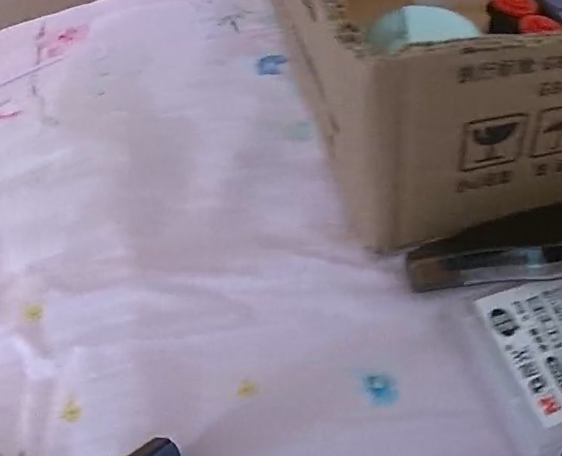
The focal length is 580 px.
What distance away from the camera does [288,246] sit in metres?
0.194

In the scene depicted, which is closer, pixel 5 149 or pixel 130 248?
pixel 130 248

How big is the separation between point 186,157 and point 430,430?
143 mm

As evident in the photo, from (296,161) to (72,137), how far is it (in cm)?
10.8

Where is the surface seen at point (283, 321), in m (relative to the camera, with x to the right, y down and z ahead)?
(0.001, 0.028, 0.175)

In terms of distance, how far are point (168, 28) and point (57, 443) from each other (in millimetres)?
240

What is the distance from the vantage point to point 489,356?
0.157 meters

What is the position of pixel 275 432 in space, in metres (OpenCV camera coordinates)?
(-0.002, 0.055, 0.151)

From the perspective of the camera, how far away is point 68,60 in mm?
308

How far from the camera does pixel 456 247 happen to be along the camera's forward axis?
6.70 inches

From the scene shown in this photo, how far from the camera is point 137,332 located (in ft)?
0.575

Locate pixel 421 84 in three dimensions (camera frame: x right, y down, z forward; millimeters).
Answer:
(34, -37, 139)

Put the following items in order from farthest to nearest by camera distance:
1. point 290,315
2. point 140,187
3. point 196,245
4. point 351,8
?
point 351,8 > point 140,187 > point 196,245 > point 290,315

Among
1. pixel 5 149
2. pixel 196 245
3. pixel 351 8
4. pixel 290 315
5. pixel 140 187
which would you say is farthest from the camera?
pixel 351 8

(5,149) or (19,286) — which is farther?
(5,149)

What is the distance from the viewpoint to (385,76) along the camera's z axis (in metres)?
0.135

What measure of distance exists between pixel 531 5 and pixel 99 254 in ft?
0.649

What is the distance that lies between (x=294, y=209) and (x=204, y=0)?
196 mm

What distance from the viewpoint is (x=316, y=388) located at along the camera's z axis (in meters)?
0.159

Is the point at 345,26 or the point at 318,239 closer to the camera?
the point at 345,26

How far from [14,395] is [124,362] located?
0.039 metres

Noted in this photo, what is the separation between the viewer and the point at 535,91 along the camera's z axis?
0.478 ft

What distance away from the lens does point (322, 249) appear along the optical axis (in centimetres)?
19.2
